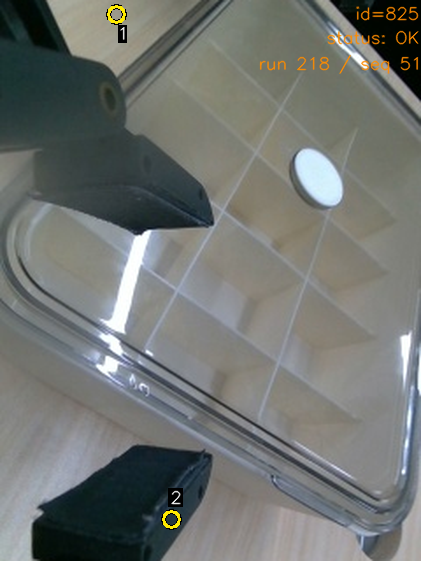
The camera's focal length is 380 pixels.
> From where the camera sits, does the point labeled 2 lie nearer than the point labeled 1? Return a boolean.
true
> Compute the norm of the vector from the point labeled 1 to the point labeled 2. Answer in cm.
33.6
